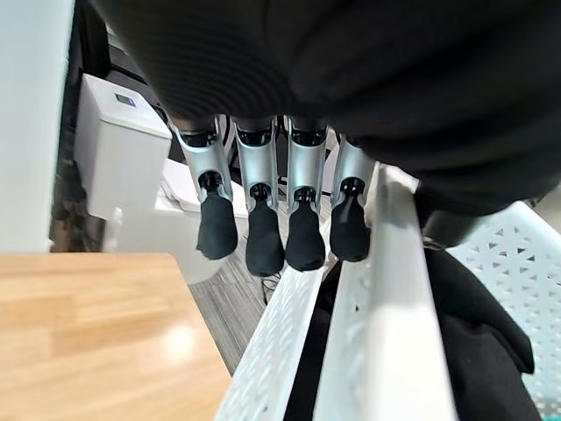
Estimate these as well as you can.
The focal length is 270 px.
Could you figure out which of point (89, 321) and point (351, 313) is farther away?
point (89, 321)
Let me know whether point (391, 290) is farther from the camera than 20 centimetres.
no
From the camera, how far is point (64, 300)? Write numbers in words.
forty-three centimetres
